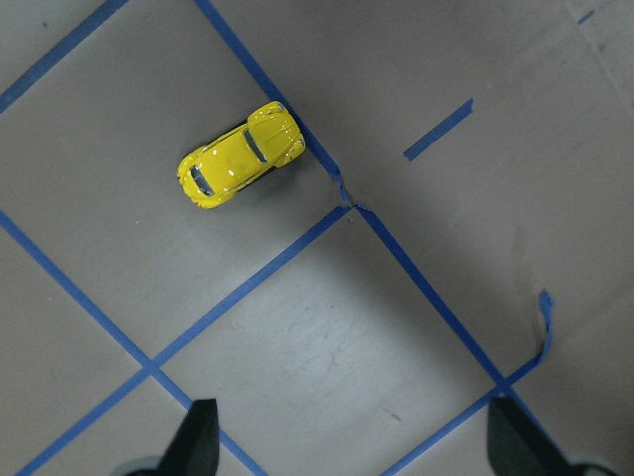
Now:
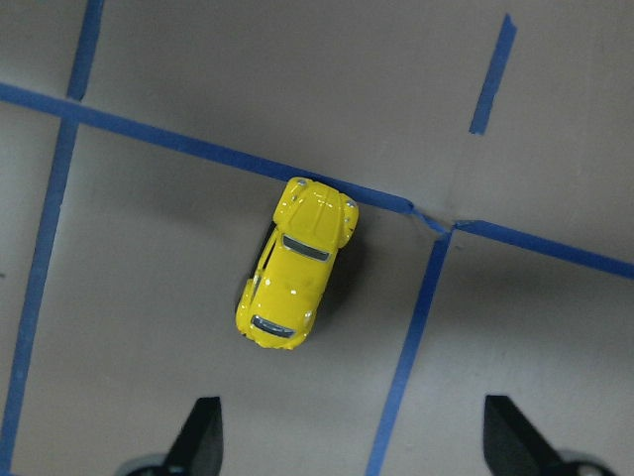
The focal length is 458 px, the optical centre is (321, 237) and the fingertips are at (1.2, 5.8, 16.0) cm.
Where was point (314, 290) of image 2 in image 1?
[243, 176]
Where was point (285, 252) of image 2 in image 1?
[241, 139]
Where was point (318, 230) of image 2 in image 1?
[270, 142]
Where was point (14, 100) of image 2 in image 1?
out of view
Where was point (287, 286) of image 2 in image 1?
[228, 161]
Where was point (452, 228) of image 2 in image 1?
[353, 205]
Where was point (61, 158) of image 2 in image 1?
out of view
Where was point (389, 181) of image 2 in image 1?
[334, 148]
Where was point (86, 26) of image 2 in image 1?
out of view
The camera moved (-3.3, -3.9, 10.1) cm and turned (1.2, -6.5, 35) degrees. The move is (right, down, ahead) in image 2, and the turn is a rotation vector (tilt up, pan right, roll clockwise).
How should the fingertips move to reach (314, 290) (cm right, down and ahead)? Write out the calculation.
Same point in image 1: (243, 176)
Lens distortion: small
With the camera's turn undone = (243, 176) rotated by (-1.2, 6.5, -35) degrees = (275, 226)
Parallax in y = 226 - 290 = -64 px
Pixels from centre = 226 - 237 = -11 px
Depth = (focal length * move down - pixels from centre * move ahead) / parallax = (458 * (-3.9) - (-11) * 10.1) / (-64) = (-1786.2 - (-111.1)) / (-64) = -1675.1 / (-64) = 26.2 cm
Right of the camera = (x - centre x) * depth / focal length = (314 - 321) * 26.2 / 458 = -0.4 cm
Down from the camera = (y - centre y) * depth / focal length = (290 - 237) * 26.2 / 458 = 3.0 cm
Offset = (right, down, depth) - fingertips = (-0.4, 3.0, 26.2) - (1.2, 5.8, 16.0) = (-1.6, -2.8, 10.2) cm
Is that point where the fingertips would close? no
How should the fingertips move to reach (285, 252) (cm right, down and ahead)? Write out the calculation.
Same point in image 1: (241, 139)
Lens distortion: small
With the camera's turn undone = (241, 139) rotated by (-1.2, 6.5, -35) degrees = (253, 197)
Parallax in y = 197 - 252 = -55 px
Pixels from centre = 197 - 237 = -40 px
Depth = (focal length * move down - pixels from centre * move ahead) / parallax = (458 * (-3.9) - (-40) * 10.1) / (-55) = (-1786.2 - (-404)) / (-55) = -1382.2 / (-55) = 25.1 cm
Right of the camera = (x - centre x) * depth / focal length = (285 - 321) * 25.1 / 458 = -2.0 cm
Down from the camera = (y - centre y) * depth / focal length = (252 - 237) * 25.1 / 458 = 0.8 cm
Offset = (right, down, depth) - fingertips = (-2.0, 0.8, 25.1) - (1.2, 5.8, 16.0) = (-3.2, -5.0, 9.1) cm
Is that point where the fingertips would close? no
